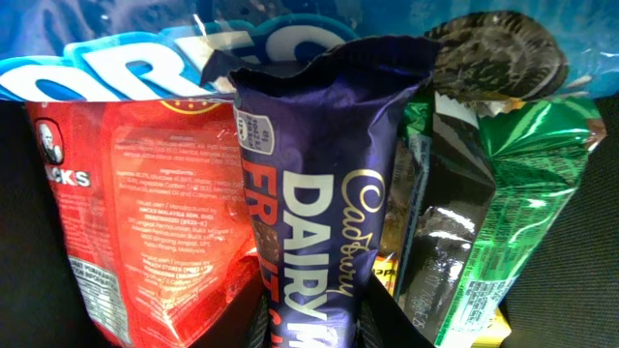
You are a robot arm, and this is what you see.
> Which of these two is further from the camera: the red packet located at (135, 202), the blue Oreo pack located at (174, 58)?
red packet
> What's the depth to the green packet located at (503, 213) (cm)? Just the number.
6.0
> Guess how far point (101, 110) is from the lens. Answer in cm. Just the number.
8.1
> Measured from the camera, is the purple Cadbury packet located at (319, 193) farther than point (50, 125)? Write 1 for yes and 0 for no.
0
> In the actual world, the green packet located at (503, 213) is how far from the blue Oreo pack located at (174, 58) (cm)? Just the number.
7.0
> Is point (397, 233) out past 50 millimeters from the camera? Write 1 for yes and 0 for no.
1
